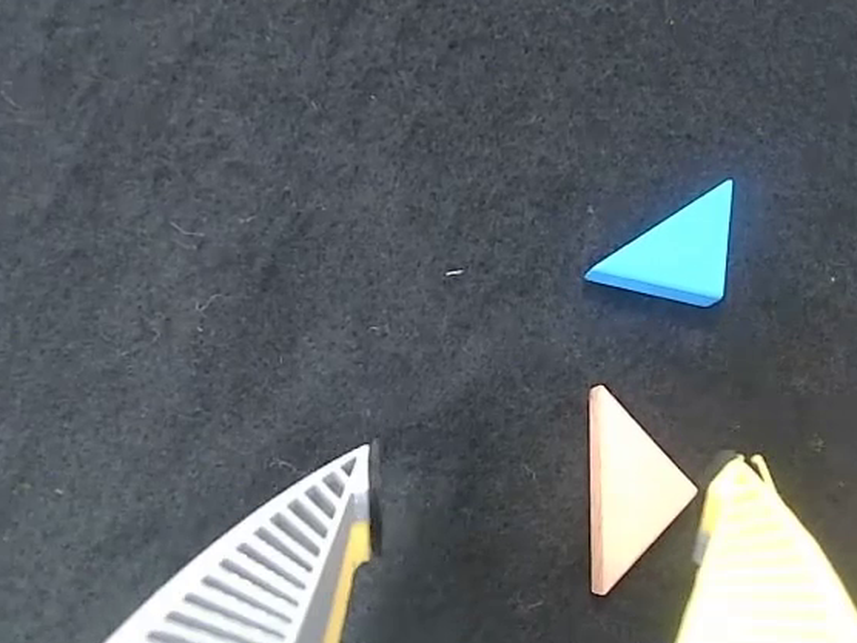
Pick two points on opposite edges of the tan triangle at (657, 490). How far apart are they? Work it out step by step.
Physical size ≈ 2.5 cm
Opposite edges: (589, 490), (697, 490)
Size in the image = 697 - 589 = 108 px
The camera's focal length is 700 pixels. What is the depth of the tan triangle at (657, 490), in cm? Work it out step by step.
Depth = focal length · physical size / size in the image = 700 · 2.5 / 108 = 16.2 cm
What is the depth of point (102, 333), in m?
0.162
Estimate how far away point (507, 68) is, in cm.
18.8
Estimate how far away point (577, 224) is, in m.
0.182
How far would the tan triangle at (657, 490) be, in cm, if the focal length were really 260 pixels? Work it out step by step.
Depth = focal length · physical size / size in the image = 260 · 2.5 / 108 = 6.0 cm
